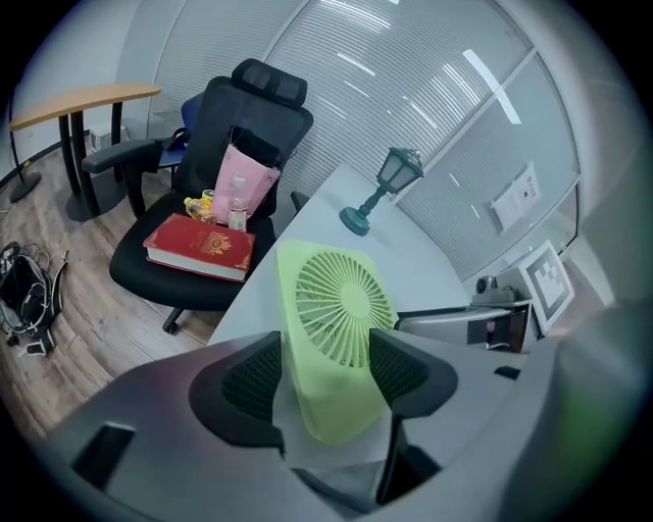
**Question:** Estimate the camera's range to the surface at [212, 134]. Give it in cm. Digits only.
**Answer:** 42.5

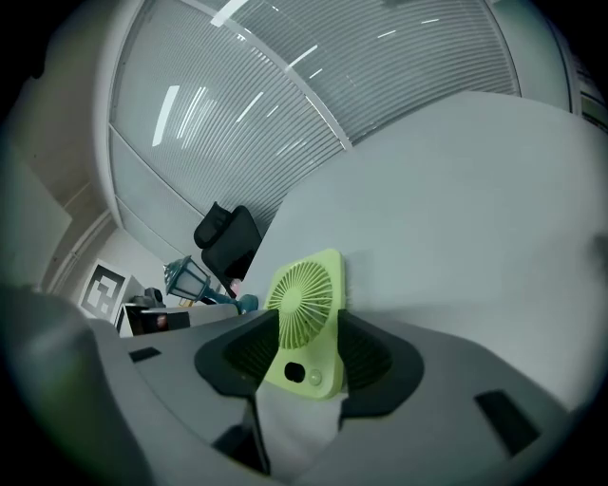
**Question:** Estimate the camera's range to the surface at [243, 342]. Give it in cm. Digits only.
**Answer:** 6.4

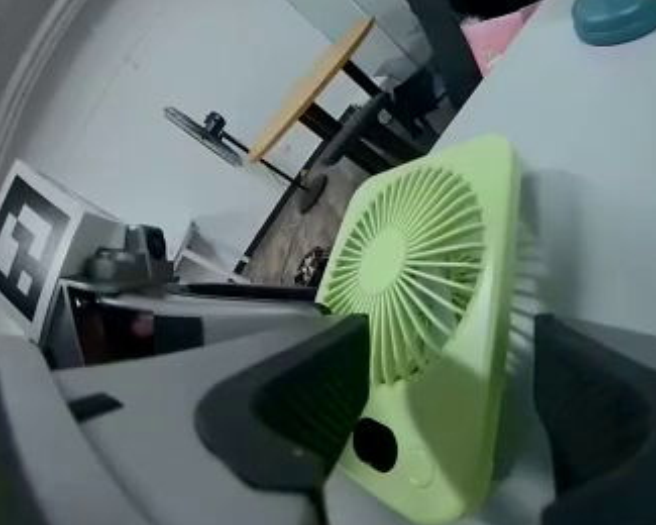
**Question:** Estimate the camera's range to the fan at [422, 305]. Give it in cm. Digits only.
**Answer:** 11.4

